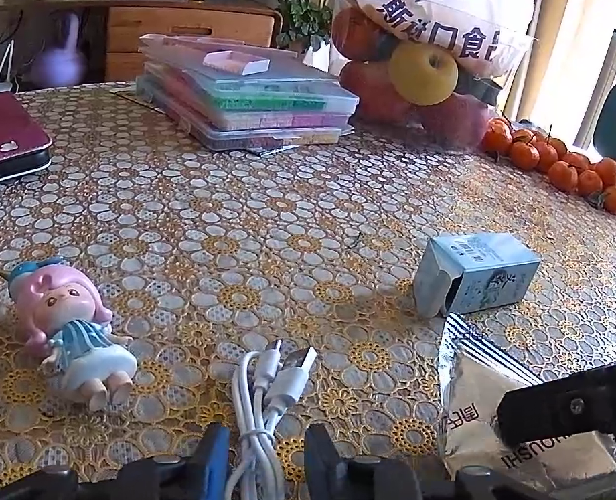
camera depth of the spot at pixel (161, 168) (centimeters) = 34.2
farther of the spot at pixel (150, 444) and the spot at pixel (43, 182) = spot at pixel (43, 182)
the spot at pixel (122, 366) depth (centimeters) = 16.2
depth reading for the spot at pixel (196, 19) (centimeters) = 139.3
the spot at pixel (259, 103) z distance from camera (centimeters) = 38.4
